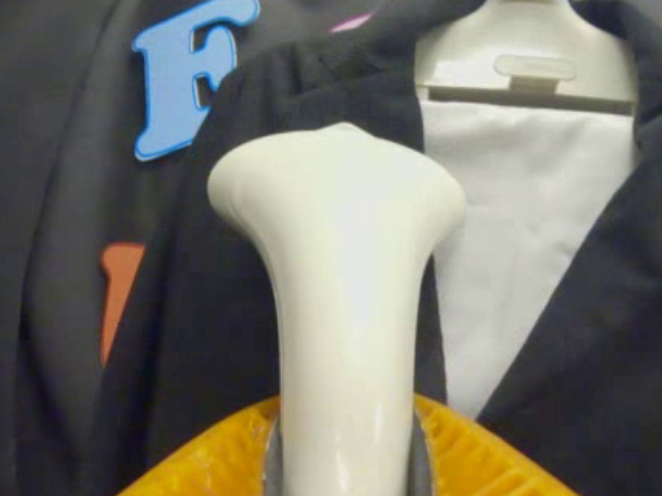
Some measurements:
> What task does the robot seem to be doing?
Probably steaming hanging clothes
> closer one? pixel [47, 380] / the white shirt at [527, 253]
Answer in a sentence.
Between pixel [47, 380] and the white shirt at [527, 253], the one that comes first in depth is the white shirt at [527, 253].
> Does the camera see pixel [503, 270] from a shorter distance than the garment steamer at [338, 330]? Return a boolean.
False
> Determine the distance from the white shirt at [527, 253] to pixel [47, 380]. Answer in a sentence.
From the white shirt at [527, 253] to pixel [47, 380] it is 0.772 meters.
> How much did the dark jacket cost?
Can't tell from the photo
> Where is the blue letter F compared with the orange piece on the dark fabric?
The blue letter F is above the orange piece.
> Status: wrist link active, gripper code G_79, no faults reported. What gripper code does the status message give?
The gripper code is G_79.
